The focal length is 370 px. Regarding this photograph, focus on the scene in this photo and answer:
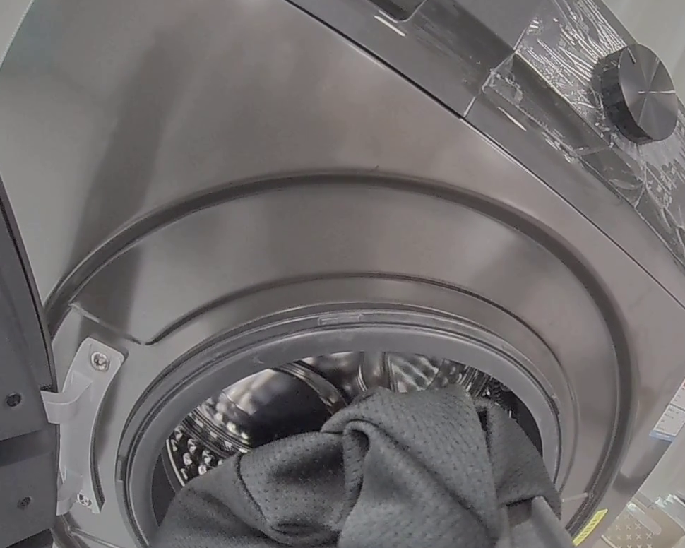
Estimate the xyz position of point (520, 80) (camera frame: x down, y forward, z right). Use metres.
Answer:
(-0.092, 0.144, 0.077)

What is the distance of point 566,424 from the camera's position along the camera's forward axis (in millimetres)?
227

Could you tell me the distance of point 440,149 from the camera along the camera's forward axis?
6.20 inches

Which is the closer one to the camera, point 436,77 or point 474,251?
point 436,77

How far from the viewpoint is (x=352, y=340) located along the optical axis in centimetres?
18.7

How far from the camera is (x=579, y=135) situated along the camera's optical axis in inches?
6.04

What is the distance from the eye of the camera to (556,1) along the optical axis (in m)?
0.137

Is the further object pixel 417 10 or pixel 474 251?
pixel 474 251

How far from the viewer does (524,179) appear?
0.535 ft

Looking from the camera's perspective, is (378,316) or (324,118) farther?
(378,316)

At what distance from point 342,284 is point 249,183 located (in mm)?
64

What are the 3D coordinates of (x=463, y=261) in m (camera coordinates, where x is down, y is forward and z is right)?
(-0.007, 0.187, 0.063)

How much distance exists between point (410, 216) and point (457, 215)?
0.081 ft

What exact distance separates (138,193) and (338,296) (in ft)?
0.336

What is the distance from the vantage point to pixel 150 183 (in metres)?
0.155

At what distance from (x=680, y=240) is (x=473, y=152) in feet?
0.555

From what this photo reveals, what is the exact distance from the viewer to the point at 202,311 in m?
0.184

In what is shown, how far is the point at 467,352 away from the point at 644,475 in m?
0.280

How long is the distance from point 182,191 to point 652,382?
0.343 metres

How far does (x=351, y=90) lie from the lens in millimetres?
148

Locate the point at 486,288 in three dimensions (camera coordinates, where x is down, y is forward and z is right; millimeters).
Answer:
(8, 194, 79)
